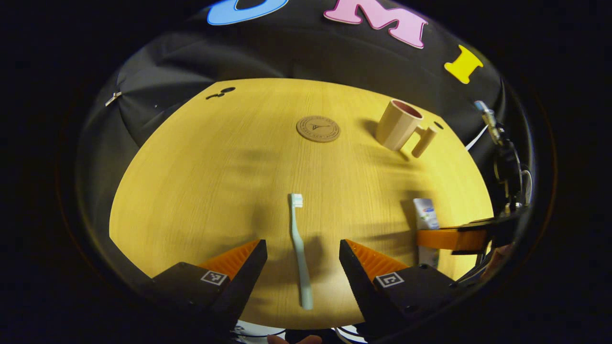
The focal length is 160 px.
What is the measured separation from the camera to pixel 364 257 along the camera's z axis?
104 millimetres

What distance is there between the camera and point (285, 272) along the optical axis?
14.5 cm

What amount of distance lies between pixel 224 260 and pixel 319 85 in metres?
0.61

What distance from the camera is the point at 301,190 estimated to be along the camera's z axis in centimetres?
21.6

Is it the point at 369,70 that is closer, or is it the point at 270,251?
the point at 270,251

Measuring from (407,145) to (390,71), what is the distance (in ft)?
1.28

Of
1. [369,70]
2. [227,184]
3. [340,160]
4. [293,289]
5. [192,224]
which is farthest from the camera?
[369,70]

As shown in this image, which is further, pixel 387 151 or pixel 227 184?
pixel 387 151

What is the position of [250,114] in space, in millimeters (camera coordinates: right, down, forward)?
(-132, -167, 324)

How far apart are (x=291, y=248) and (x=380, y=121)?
0.31 meters

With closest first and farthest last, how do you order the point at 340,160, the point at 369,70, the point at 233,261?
the point at 233,261, the point at 340,160, the point at 369,70

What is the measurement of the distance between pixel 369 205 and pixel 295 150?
161mm

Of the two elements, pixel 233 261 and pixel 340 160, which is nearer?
pixel 233 261

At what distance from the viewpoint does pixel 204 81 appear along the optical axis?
427 mm

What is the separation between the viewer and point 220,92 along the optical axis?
1.319 ft

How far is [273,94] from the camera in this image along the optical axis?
0.40m

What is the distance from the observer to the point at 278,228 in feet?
0.59

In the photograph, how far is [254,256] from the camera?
0.11 meters

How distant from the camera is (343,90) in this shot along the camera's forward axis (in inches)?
18.68

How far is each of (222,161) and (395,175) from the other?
317 mm

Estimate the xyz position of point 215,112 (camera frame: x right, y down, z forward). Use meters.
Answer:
(-0.241, -0.192, 0.324)

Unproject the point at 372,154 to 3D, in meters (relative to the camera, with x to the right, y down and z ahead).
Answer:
(0.134, -0.049, 0.284)

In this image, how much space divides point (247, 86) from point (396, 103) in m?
0.48
